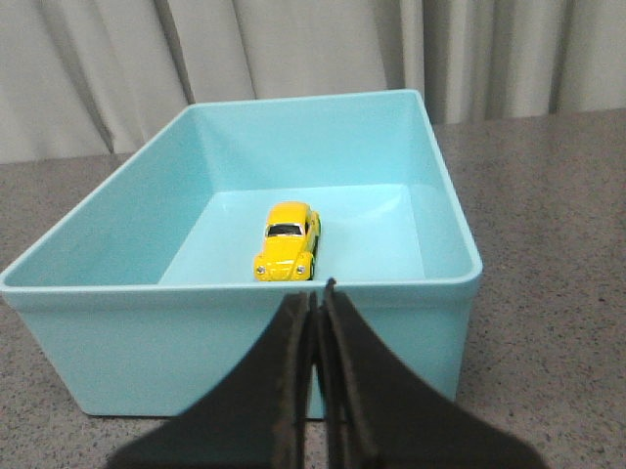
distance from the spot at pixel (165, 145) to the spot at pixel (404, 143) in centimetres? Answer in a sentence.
I get 23.9 centimeters.
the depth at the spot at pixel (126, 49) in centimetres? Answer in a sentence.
I'd estimate 62.7 centimeters.
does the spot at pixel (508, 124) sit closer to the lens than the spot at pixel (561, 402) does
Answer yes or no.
no
